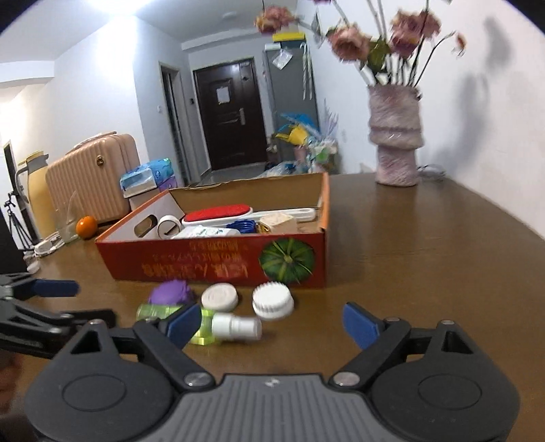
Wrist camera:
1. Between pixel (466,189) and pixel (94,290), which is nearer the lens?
Pixel (94,290).
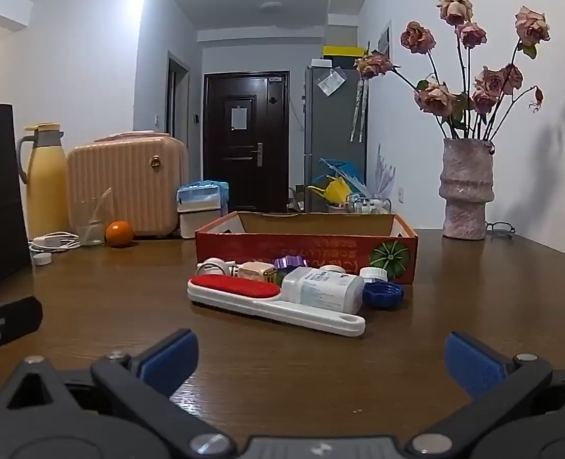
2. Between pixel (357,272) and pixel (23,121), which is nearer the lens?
Pixel (357,272).
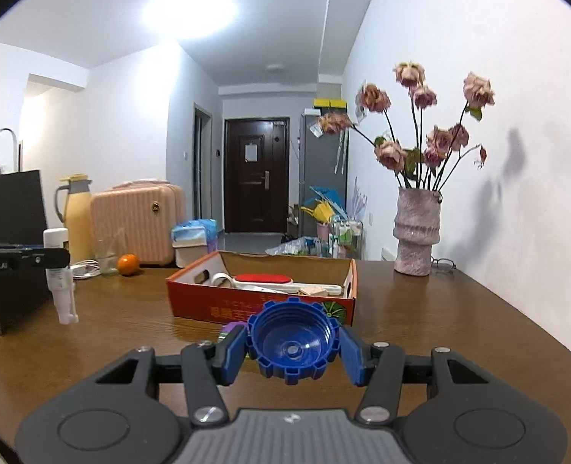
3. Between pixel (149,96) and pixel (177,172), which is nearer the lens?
Pixel (149,96).
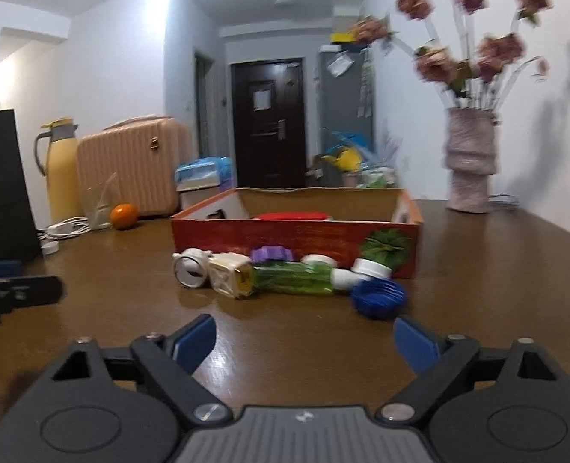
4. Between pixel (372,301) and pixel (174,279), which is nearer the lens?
Pixel (372,301).
